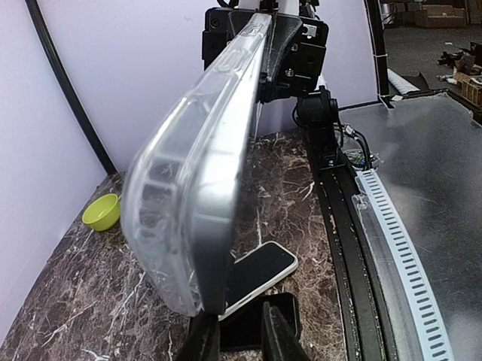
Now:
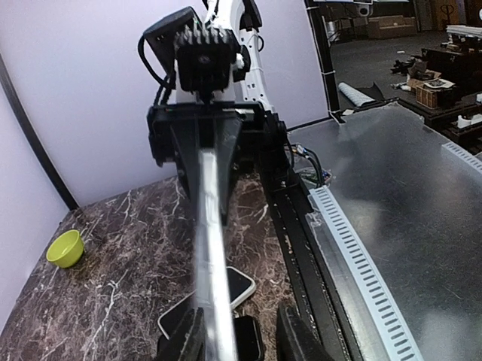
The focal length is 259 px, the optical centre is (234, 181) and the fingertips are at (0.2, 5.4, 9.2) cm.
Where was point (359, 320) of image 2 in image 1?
[397, 309]
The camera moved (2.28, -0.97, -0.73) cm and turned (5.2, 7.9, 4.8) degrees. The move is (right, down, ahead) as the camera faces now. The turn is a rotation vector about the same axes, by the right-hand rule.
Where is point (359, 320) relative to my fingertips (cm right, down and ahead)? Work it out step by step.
Match in image 1: (397, 309)
Lens distortion: too large to triangulate
Depth ≈ 26.9 cm
Right of the camera ≈ 15.8 cm
Down from the camera ≈ 17.7 cm
Offset = (right, down, depth) - fingertips = (15.8, 17.7, 26.9) - (0.2, 5.4, 9.2) = (15.6, 12.3, 17.7) cm
Between the fingers? no
